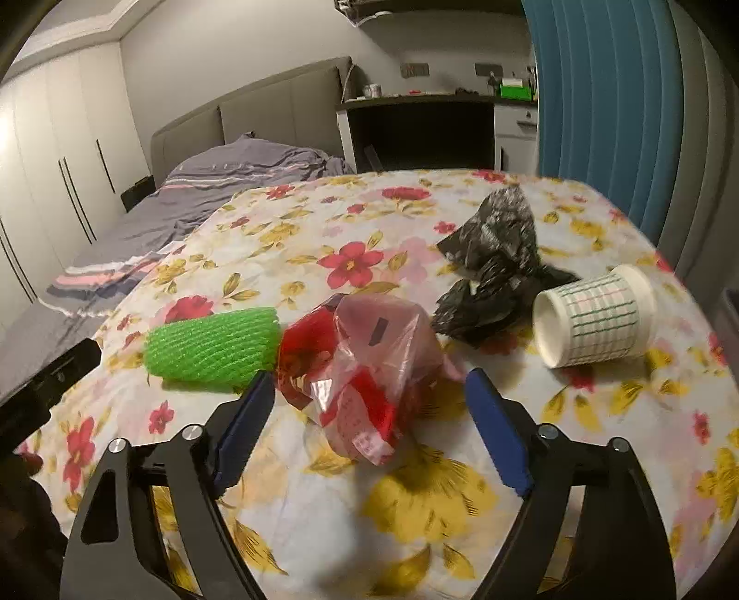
Need depth of the paper cup at pixel column 595, row 316 from the camera. Use a full sentence.
Answer:
Along the camera's viewing axis, the paper cup at pixel column 595, row 316 is 12.8 centimetres out.
Is the desk at pixel column 415, row 124 farther from the camera than the plastic bag at pixel column 364, row 364, or is it the other way around? Use a full sentence.
Answer:
Comparing the desk at pixel column 415, row 124 with the plastic bag at pixel column 364, row 364, the object at greater depth is the desk.
Pick the nearer of the point at column 384, row 248 and the point at column 432, row 465. Use a full sentence.
Answer:
Of the point at column 384, row 248 and the point at column 432, row 465, the lower depth value goes to the point at column 432, row 465.
please estimate depth for the crumpled dark bag at pixel column 496, row 267
Use a full sentence.
Answer:
From where the picture was taken, the crumpled dark bag at pixel column 496, row 267 is about 19.9 centimetres away.
Checking: how far is the point at column 475, row 187 from my camera right now? Use a full sentence.
Answer:
From where the picture was taken, the point at column 475, row 187 is about 42.2 centimetres away.
Depth estimate for the point at column 267, row 195, please. Use a full sentence.
Answer:
The distance between the camera and the point at column 267, row 195 comes out to 54.6 centimetres.
